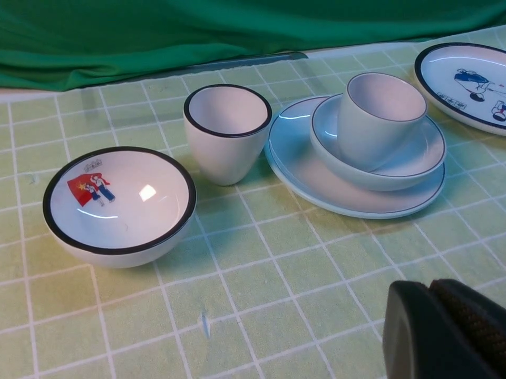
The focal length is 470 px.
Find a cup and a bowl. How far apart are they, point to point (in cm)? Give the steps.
Cup: at (227, 111), depth ≈ 43.9 cm
Bowl: at (119, 196), depth ≈ 41.0 cm
Gap in the image plane ≈ 12.1 cm
Depth gap = 43.9 − 41.0 = 2.9 cm
Straight-line distance = √(gap in the image plane² + depth gap²) = √(12.1² + 2.9²) = 12.4 cm
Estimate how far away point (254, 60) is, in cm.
60.7
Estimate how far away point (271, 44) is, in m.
0.616
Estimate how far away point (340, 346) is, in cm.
34.8
